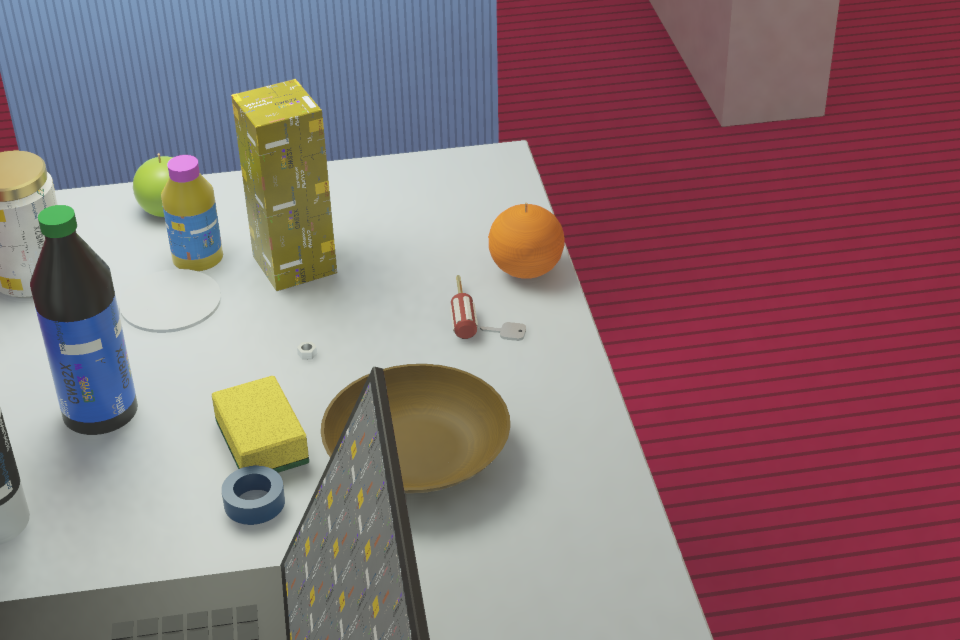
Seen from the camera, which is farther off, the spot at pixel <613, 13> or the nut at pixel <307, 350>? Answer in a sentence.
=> Looking at the spot at pixel <613, 13> and the nut at pixel <307, 350>, the one further back is the spot at pixel <613, 13>.
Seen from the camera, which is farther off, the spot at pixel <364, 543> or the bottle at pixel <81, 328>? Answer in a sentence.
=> Looking at the spot at pixel <364, 543> and the bottle at pixel <81, 328>, the one further back is the bottle at pixel <81, 328>.
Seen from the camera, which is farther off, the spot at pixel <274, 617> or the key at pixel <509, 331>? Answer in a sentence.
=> Looking at the spot at pixel <274, 617> and the key at pixel <509, 331>, the one further back is the key at pixel <509, 331>.
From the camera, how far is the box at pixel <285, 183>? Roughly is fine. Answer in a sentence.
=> Along the camera's viewing axis, the box at pixel <285, 183> is 1.5 metres out.
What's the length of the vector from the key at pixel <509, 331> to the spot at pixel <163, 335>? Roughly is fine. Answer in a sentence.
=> A string stretched from the key at pixel <509, 331> to the spot at pixel <163, 335> would measure 0.3 metres.
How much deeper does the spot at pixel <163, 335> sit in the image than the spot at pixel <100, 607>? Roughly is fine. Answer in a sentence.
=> The spot at pixel <163, 335> is more remote from the camera than the spot at pixel <100, 607> by 0.3 metres.
